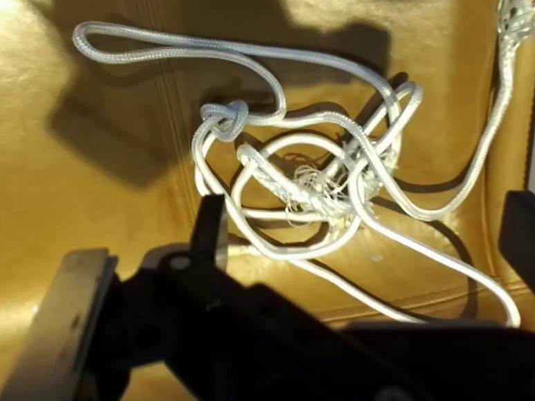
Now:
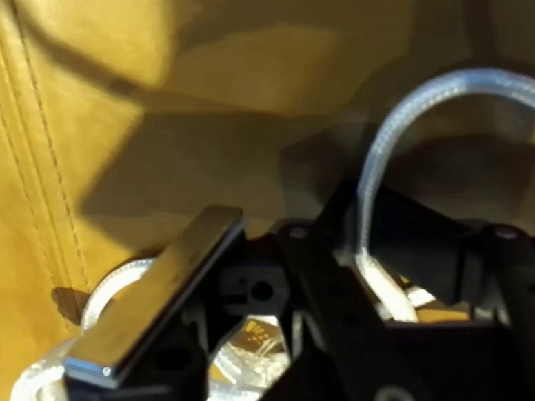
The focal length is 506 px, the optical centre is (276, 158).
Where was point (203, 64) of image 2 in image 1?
[251, 14]
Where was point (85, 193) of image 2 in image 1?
[198, 93]
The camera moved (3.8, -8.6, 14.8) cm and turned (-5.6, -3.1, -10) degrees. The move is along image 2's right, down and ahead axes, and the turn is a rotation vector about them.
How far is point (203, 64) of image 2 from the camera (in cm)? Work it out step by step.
Match in image 1: (251, 14)
Lens distortion: small
Corrected for the turn = (251, 14) rotated by (5.6, 3.1, 10) degrees = (309, -41)
Disparity in x = 309 - 203 = 106 px
Pixels from centre = 309 - 276 = 33 px
Depth = (focal length * move right - pixels from centre * move ahead) / disparity = (506 * 3.8 - 33 * 14.8) / 106 = (1922.8 - 488.4) / 106 = 1434.4 / 106 = 13.5 cm
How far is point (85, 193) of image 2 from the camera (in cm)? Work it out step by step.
Match in image 1: (198, 93)
Lens distortion: small
Corrected for the turn = (198, 93) rotated by (5.6, 3.1, 10) degrees = (241, 32)
Disparity in y = 32 - 193 = -161 px
Pixels from centre = 32 - 158 = -126 px
Depth = (focal length * move down - pixels from centre * move ahead) / disparity = (506 * (-8.6) - (-126) * 14.8) / (-161) = (-4351.6 - (-1864.8)) / (-161) = -2486.8 / (-161) = 15.4 cm
